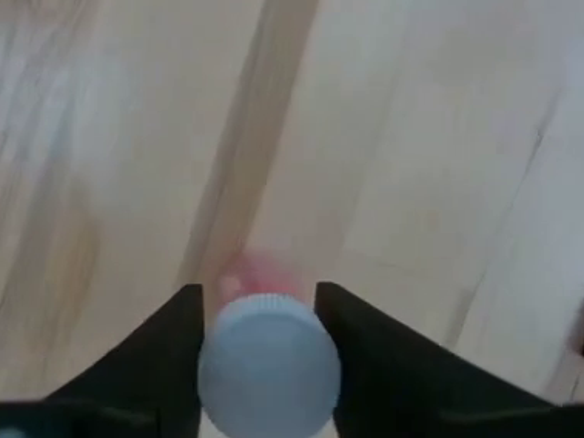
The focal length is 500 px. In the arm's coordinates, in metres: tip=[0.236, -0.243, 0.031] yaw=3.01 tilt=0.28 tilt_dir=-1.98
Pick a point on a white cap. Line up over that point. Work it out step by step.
White cap: at (270, 363)
Going straight down, the gripper lands at: (267, 309)
Error right in the image ≈ -0.004 m
Error up in the image ≈ -0.003 m
Image right, in the arm's axes = (cos(yaw), sin(yaw)) = (cos(3.01), sin(3.01)) = (-0.991, 0.131)
Image up, in the arm's axes = (-sin(yaw), cos(yaw)) = (-0.131, -0.991)
Move = error right × image right + error up × image up = -0.004 × (-0.991, 0.131) + (-0.003) × (-0.131, -0.991) = (0.004, 0.002) m
Target = tip + move = (0.236, -0.243) + (0.004, 0.002) = (0.240, -0.241) m
Length of the move = √(0.004² + 0.002²) = 0.004 m
Lined up before the move (within 0.02 m)? 0.004 < 0.02, so yes
